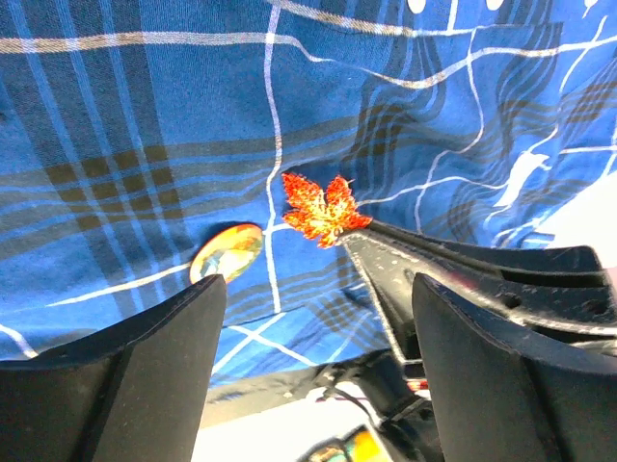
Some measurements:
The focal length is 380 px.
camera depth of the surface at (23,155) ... 11 cm
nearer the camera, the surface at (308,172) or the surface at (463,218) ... the surface at (308,172)
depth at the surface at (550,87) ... 24 cm
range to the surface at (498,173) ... 27 cm
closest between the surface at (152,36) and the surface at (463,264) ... the surface at (152,36)
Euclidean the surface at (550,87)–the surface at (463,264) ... 15 cm
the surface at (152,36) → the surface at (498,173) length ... 24 cm
